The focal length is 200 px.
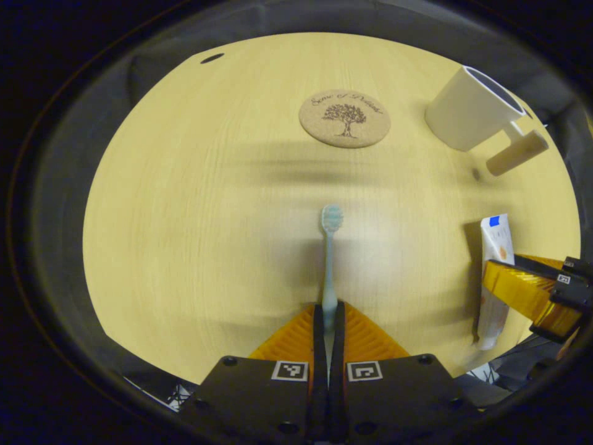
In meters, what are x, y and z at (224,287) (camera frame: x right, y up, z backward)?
(-0.060, -0.058, -0.143)

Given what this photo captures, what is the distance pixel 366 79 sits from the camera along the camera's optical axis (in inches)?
7.31

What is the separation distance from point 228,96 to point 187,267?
0.735 feet

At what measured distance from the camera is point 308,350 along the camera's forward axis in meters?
0.079

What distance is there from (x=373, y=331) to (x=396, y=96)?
0.927ft

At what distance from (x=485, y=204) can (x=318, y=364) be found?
0.233 meters

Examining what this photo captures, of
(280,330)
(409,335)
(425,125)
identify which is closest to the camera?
(280,330)

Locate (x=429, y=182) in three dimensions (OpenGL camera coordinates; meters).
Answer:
(0.123, 0.045, -0.149)

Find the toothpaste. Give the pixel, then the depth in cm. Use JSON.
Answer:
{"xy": [495, 247], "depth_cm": 10.2}

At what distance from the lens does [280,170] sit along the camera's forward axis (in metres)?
0.159

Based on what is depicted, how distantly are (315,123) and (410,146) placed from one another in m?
0.098

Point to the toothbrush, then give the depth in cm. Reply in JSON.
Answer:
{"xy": [329, 259], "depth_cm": 13.8}

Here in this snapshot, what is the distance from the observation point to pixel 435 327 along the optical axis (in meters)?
0.122

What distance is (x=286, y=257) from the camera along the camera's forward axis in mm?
145

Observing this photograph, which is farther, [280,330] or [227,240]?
[227,240]

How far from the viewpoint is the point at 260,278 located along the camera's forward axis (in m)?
0.143

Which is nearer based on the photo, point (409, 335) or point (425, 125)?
point (409, 335)

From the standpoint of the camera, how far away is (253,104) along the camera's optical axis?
0.180 meters

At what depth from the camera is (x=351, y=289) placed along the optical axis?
0.448ft
